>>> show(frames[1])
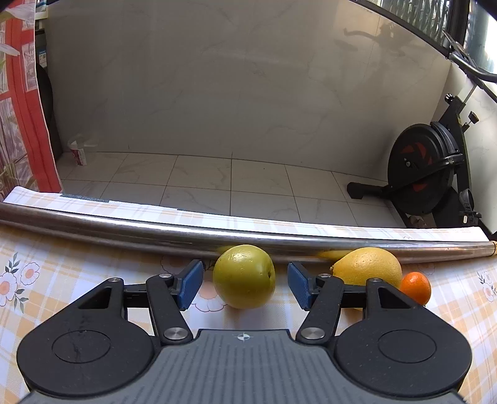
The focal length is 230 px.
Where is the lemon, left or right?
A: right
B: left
A: right
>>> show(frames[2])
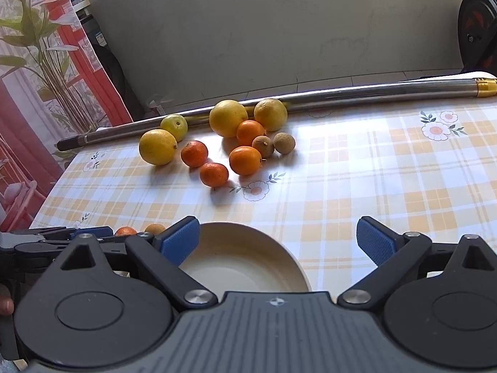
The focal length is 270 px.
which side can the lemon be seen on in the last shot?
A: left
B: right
A: left
